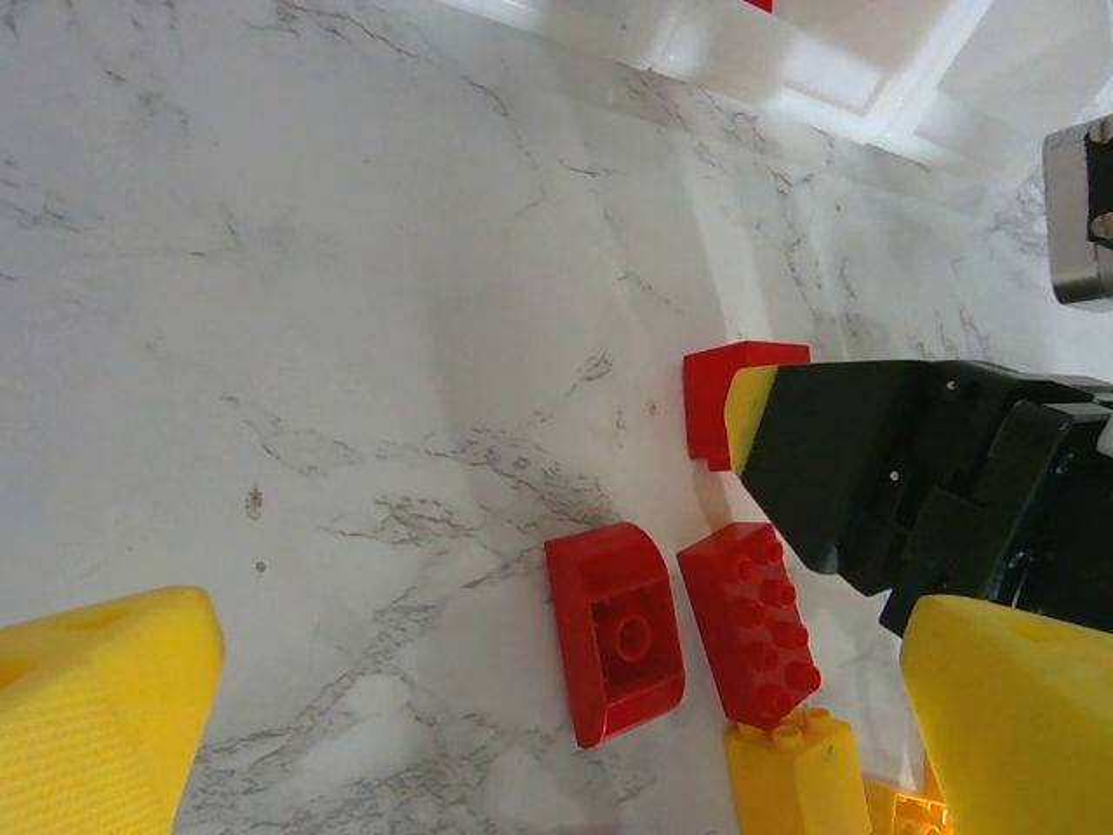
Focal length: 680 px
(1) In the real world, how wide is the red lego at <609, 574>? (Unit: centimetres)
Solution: roughly 3.6 centimetres
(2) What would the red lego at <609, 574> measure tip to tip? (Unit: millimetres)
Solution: roughly 58 millimetres
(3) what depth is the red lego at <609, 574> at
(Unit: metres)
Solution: roughly 0.202 metres
